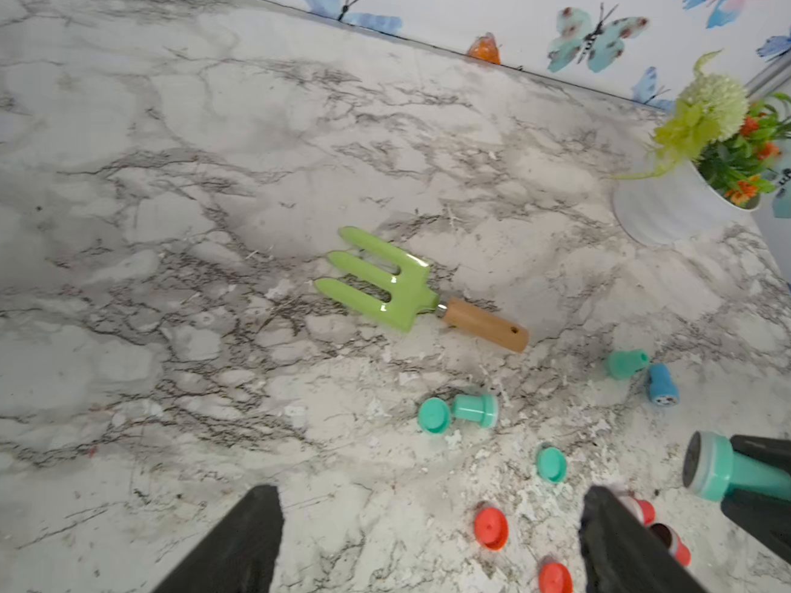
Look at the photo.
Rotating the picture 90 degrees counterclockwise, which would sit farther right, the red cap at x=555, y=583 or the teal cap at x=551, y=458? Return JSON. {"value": "the red cap"}
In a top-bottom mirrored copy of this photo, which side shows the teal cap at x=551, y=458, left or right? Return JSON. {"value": "right"}
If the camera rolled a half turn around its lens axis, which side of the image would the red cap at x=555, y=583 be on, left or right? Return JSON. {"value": "left"}
